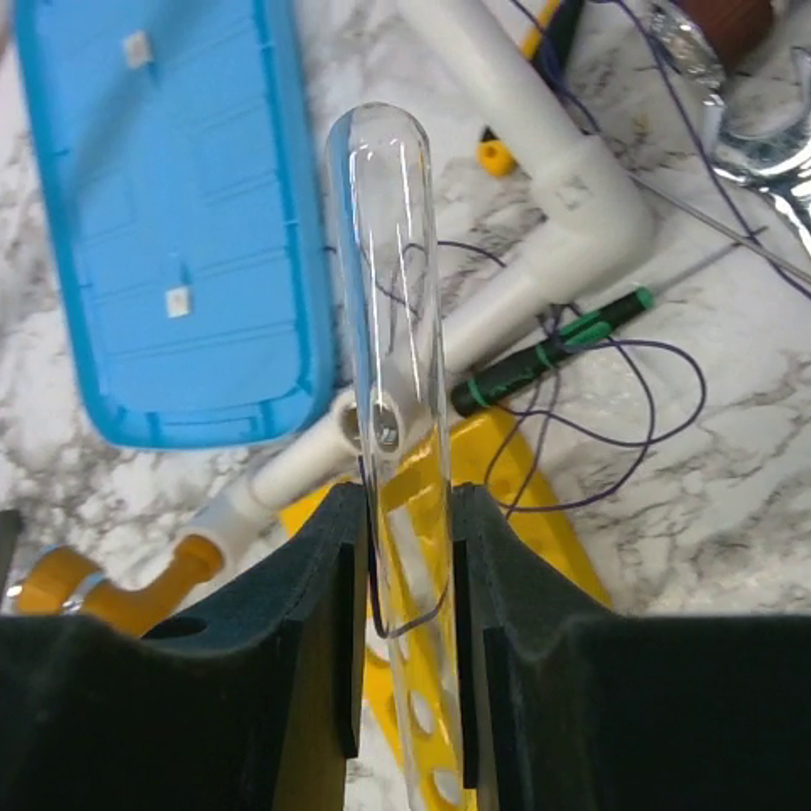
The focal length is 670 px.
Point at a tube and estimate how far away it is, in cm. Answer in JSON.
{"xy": [379, 151], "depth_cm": 11.9}
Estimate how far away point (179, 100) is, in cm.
39.4
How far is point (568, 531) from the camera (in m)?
0.313
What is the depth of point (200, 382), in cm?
42.4
